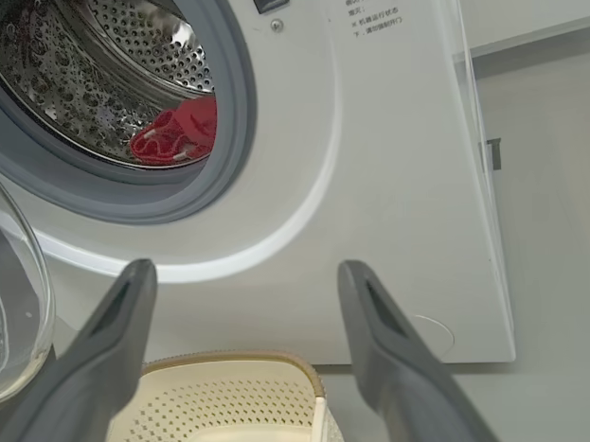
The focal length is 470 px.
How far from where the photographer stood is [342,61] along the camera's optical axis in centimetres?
30.9

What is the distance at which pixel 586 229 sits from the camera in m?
0.637

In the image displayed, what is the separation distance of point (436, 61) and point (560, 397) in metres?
0.383

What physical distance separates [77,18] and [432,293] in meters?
0.651

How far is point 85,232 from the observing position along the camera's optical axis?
500 mm

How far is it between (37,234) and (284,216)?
306 mm

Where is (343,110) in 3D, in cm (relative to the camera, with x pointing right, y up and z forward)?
(3.1, 7.5, 33.1)

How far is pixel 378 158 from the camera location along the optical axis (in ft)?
1.156

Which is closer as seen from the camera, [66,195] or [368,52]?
[368,52]

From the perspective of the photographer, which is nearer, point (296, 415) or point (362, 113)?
point (362, 113)

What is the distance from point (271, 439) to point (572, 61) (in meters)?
0.834

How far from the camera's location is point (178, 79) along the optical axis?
0.748m

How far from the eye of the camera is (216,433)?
0.576 meters

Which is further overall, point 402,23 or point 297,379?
point 297,379

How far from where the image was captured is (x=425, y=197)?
0.370 m

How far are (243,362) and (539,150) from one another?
0.575m

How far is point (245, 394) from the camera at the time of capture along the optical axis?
53.4 centimetres

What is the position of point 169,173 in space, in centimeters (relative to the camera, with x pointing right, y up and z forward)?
(-14.0, 5.4, 50.7)

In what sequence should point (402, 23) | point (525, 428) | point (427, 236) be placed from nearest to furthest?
point (402, 23), point (427, 236), point (525, 428)

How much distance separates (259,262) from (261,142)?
4.93 inches

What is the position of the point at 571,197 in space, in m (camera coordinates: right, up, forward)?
(0.370, 0.030, 0.684)

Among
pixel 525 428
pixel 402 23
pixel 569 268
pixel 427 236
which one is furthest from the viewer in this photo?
pixel 569 268

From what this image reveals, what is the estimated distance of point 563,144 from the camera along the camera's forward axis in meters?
0.767
